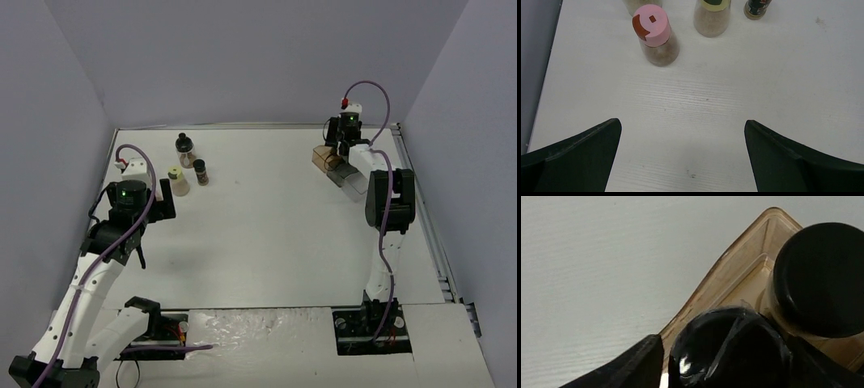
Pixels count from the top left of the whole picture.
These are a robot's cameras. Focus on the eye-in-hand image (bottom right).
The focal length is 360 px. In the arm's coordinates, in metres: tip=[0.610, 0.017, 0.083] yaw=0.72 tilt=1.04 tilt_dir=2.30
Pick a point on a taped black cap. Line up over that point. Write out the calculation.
Taped black cap: pixel (728, 365)
Where the gripper would land: (722, 342)
Error right in the image ≈ 0.003 m
Error up in the image ≈ -0.008 m
Image right, in the arm's axes = (cos(yaw), sin(yaw)) = (cos(0.72), sin(0.72)) = (0.752, 0.659)
Image up, in the arm's axes = (-sin(yaw), cos(yaw)) = (-0.659, 0.752)
Move = error right × image right + error up × image up = 0.003 × (0.752, 0.659) + (-0.008) × (-0.659, 0.752) = (0.008, -0.004) m
Target = tip + move = (0.610, 0.017) + (0.008, -0.004) = (0.618, 0.013) m
Distance to move = √(0.008² + (-0.004)²) = 0.009 m
Lined up already (within 0.02 m)? 0.009 < 0.02, so yes
